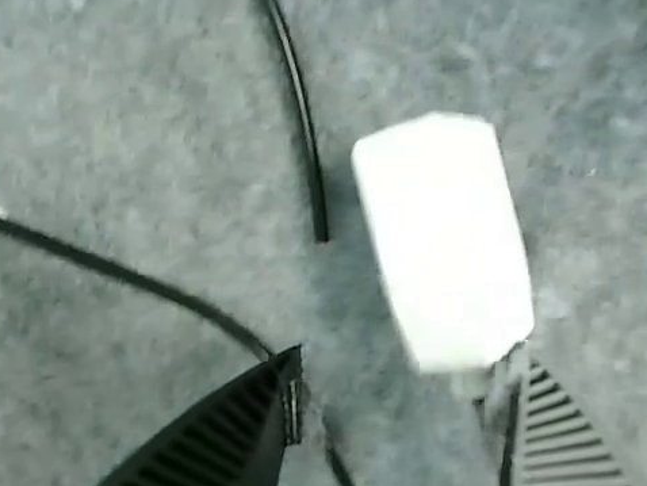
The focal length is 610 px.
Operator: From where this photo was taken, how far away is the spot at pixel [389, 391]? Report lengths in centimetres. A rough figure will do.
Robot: 16
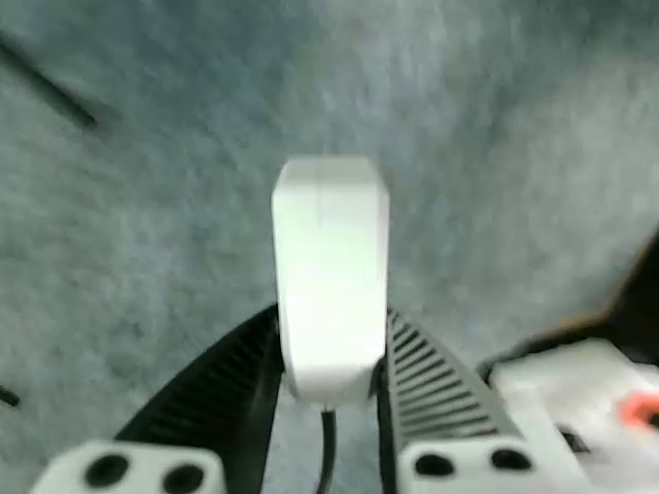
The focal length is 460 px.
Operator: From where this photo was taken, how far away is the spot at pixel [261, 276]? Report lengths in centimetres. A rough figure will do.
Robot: 20
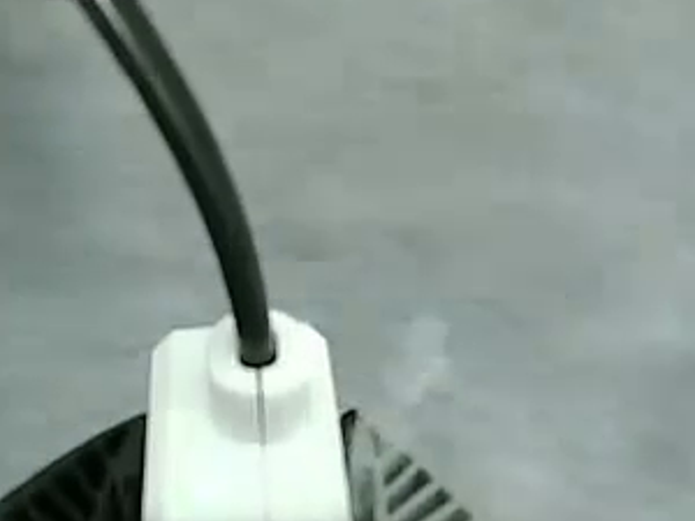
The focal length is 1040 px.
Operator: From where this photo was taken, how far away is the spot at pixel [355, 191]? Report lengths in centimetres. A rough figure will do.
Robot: 21
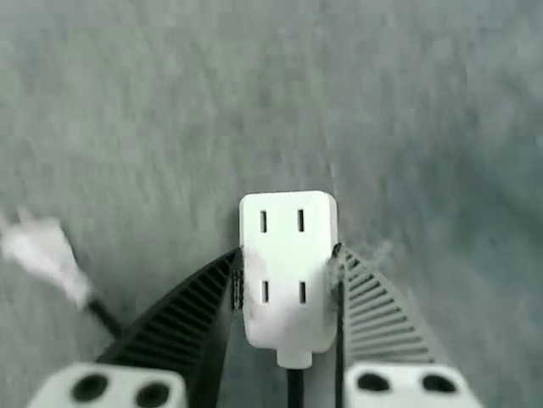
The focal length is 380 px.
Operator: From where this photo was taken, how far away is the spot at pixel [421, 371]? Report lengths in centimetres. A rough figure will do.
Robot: 8
